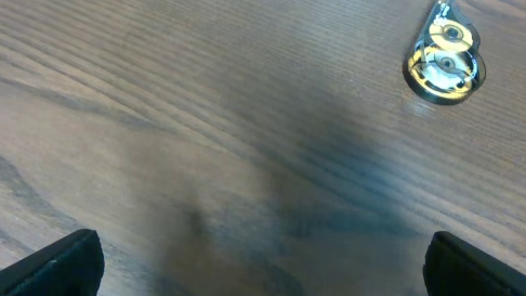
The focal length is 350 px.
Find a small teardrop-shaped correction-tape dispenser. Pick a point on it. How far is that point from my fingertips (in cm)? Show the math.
Where the fingertips would meet: at (257, 250), depth ~ 9.5 cm
Small teardrop-shaped correction-tape dispenser: at (443, 65), depth ~ 21.8 cm
Forward = object depth - fingertip depth = 21.8 - 9.5 = 12.3 cm
Right of the fingertips ~ 11.4 cm
Down from the fingertips ~ -7.1 cm
Straight-line distance = sqrt(forward**2 + right**2 + down**2) = sqrt(12.3**2 + 11.4**2 + (-7.1)**2) = 18.2 cm
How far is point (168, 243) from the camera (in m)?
0.171
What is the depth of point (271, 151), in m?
0.197
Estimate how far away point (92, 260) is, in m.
0.092
